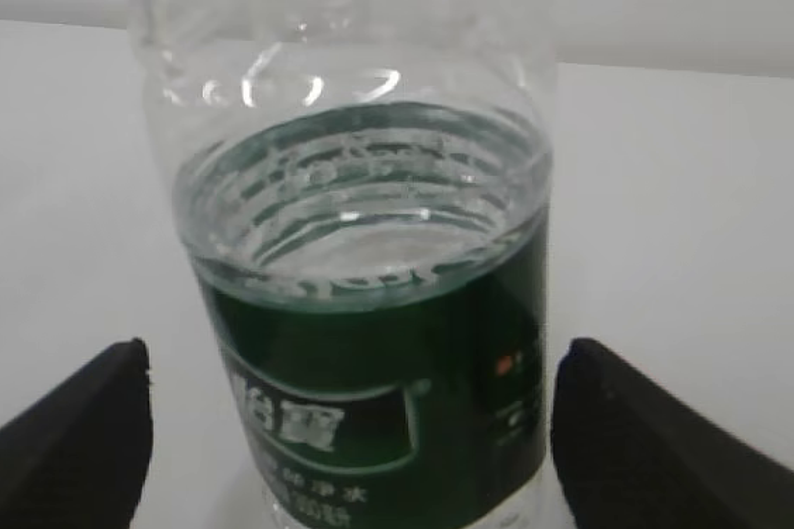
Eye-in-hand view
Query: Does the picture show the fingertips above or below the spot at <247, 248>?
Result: below
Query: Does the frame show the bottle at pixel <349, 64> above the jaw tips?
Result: yes
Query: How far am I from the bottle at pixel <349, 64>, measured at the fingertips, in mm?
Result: approximately 270 mm
